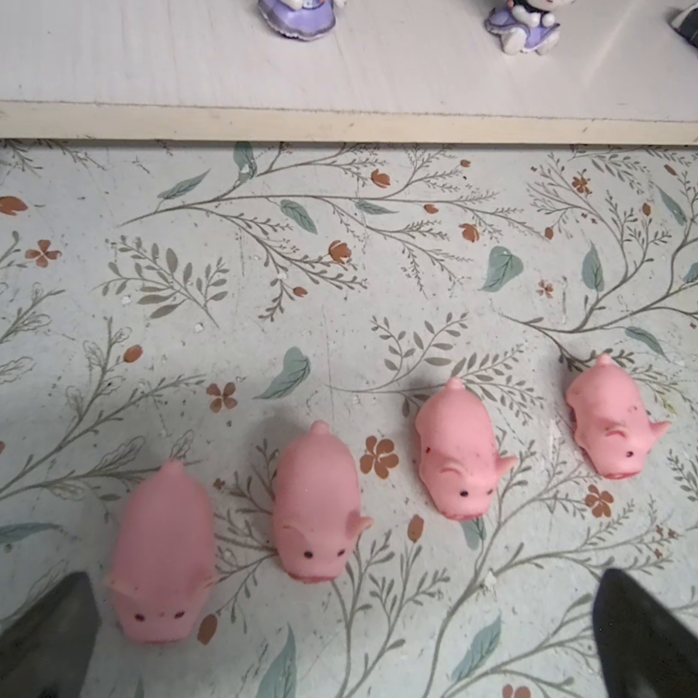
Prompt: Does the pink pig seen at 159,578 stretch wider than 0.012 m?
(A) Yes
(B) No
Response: A

